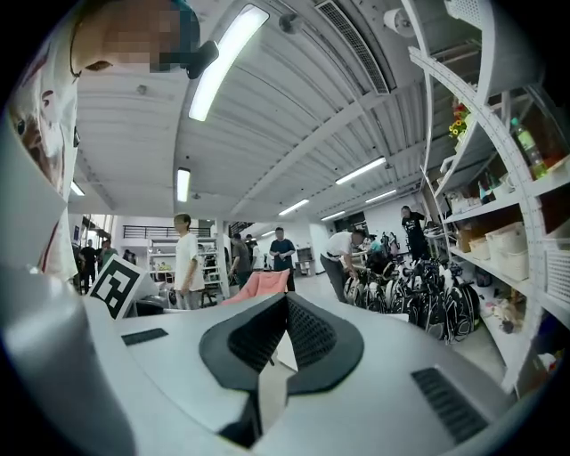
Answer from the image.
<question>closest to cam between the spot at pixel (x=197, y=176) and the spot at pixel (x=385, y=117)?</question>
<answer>spot at pixel (x=385, y=117)</answer>
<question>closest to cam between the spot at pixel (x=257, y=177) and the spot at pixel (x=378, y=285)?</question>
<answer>spot at pixel (x=378, y=285)</answer>
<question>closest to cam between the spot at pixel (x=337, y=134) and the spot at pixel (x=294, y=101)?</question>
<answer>spot at pixel (x=294, y=101)</answer>
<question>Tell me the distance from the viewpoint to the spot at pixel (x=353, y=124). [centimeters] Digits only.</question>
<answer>176</answer>
